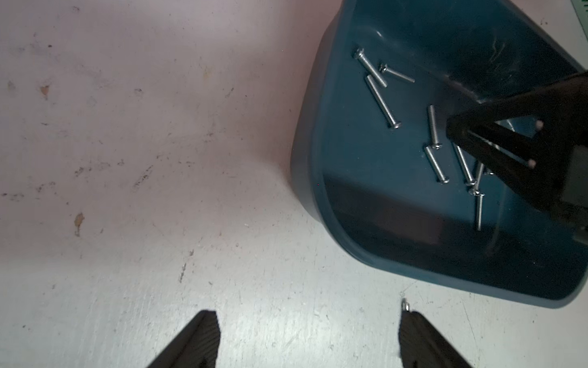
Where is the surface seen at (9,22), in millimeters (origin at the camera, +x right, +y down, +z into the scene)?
(-134, -72, 131)

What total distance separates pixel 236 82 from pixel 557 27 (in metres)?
0.37

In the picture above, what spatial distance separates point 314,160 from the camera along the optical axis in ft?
0.38

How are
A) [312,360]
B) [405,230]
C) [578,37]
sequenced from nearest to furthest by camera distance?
[312,360] → [405,230] → [578,37]

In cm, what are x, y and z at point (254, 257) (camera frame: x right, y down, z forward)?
(-2.4, 4.3, 17.4)

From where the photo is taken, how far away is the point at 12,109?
13.3 centimetres

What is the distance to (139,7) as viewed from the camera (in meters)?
0.15

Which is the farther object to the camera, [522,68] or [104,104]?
[522,68]

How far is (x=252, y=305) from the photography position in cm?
17.4

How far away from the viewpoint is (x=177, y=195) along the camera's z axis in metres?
0.16

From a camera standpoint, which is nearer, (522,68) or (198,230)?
(198,230)

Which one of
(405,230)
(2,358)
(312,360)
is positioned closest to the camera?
(2,358)

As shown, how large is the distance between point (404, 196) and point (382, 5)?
0.13 m

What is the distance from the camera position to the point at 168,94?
155 millimetres

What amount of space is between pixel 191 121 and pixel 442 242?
0.691ft

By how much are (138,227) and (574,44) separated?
1.541 ft

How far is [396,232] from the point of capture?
208 millimetres

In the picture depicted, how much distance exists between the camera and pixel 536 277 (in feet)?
0.67

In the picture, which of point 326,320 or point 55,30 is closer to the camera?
point 55,30

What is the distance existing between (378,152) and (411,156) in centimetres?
3.2

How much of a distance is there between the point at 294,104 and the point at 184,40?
73 mm

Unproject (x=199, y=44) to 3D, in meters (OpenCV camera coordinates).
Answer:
(-0.055, -0.077, 0.159)

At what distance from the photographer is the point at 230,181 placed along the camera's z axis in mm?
167
